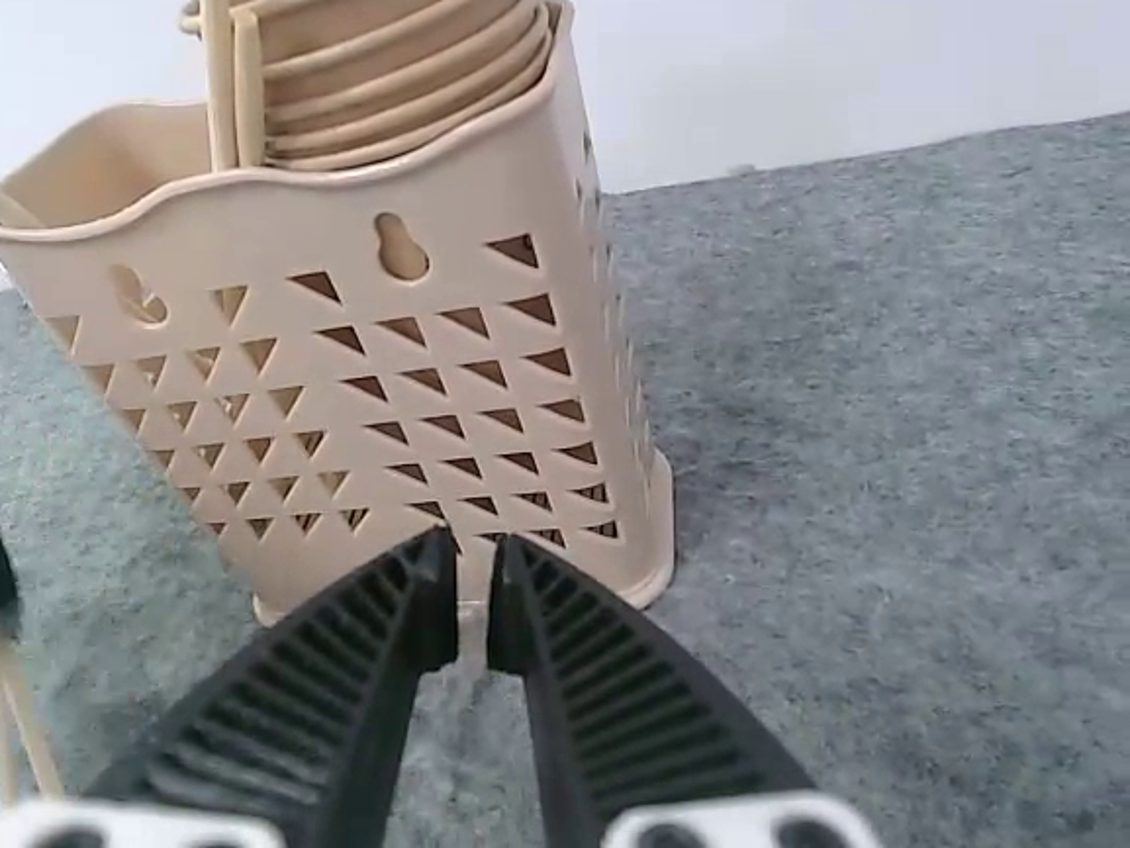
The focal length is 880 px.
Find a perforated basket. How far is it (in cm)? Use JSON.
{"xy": [335, 406], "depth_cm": 23.9}
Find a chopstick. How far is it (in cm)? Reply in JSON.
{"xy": [18, 212], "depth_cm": 21.9}
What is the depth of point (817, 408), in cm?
30.4
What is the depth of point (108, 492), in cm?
36.5
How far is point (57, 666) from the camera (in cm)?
29.9
